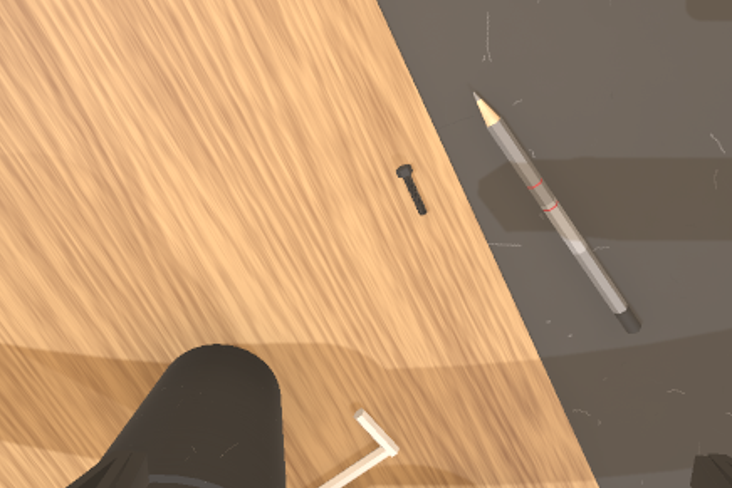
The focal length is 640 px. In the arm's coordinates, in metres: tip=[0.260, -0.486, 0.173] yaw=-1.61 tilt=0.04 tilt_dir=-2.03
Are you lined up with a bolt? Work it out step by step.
Bolt: pixel (412, 186)
Spot straight below the gripper: (370, 165)
Error right in the picture ≈ 0.018 m
Error up in the picture ≈ -0.008 m
Picture right, in the arm's axes = (cos(yaw), sin(yaw)) = (cos(-1.61), sin(-1.61)) = (-0.039, -0.999)
Picture up, in the arm's axes = (-sin(yaw), cos(yaw)) = (0.999, -0.039)
Move = error right × picture right + error up × picture up = 0.018 × (-0.039, -0.999) + (-0.008) × (0.999, -0.039) = (-0.009, -0.018) m
Goal = tip + move = (0.260, -0.486) + (-0.009, -0.018) = (0.251, -0.504) m
Distance to move = √((-0.009)² + (-0.018)²) = 0.02012 m
Lined up (within 0.02 m)? 0.02012 ≥ 0.02, so no
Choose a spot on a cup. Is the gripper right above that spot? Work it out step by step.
Cup: pixel (220, 451)
Spot straight below the gripper: (370, 165)
Error right in the picture ≈ -0.055 m
Error up in the picture ≈ -0.081 m
Picture right, in the arm's axes = (cos(yaw), sin(yaw)) = (cos(-1.61), sin(-1.61)) = (-0.039, -0.999)
Picture up, in the arm's axes = (-sin(yaw), cos(yaw)) = (0.999, -0.039)
Move = error right × picture right + error up × picture up = -0.055 × (-0.039, -0.999) + (-0.081) × (0.999, -0.039) = (-0.079, 0.058) m
Goal = tip + move = (0.260, -0.486) + (-0.079, 0.058) = (0.181, -0.428) m
Distance to move = √((-0.079)² + 0.058²) = 0.098 m
Lined up (within 0.02 m)? 0.098 ≥ 0.02, so no
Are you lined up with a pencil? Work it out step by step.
Pencil: pixel (558, 217)
Spot straight below the gripper: (370, 165)
Error right in the picture ≈ 0.084 m
Error up in the picture ≈ -0.023 m
Picture right, in the arm's axes = (cos(yaw), sin(yaw)) = (cos(-1.61), sin(-1.61)) = (-0.039, -0.999)
Picture up, in the arm's axes = (-sin(yaw), cos(yaw)) = (0.999, -0.039)
Move = error right × picture right + error up × picture up = 0.084 × (-0.039, -0.999) + (-0.023) × (0.999, -0.039) = (-0.026, -0.083) m
Goal = tip + move = (0.260, -0.486) + (-0.026, -0.083) = (0.234, -0.569) m
Distance to move = √((-0.026)² + (-0.083)²) = 0.087 m
Lined up (within 0.02 m)? 0.087 ≥ 0.02, so no
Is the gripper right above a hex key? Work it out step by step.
Hex key: pixel (353, 470)
Spot straight below the gripper: (370, 165)
Error right in the picture ≈ -0.006 m
Error up in the picture ≈ -0.157 m
Picture right, in the arm's axes = (cos(yaw), sin(yaw)) = (cos(-1.61), sin(-1.61)) = (-0.039, -0.999)
Picture up, in the arm's axes = (-sin(yaw), cos(yaw)) = (0.999, -0.039)
Move = error right × picture right + error up × picture up = -0.006 × (-0.039, -0.999) + (-0.157) × (0.999, -0.039) = (-0.157, 0.012) m
Goal = tip + move = (0.260, -0.486) + (-0.157, 0.012) = (0.103, -0.474) m
Distance to move = √((-0.157)² + 0.012²) = 0.157 m
Lined up (within 0.02 m)? 0.157 ≥ 0.02, so no
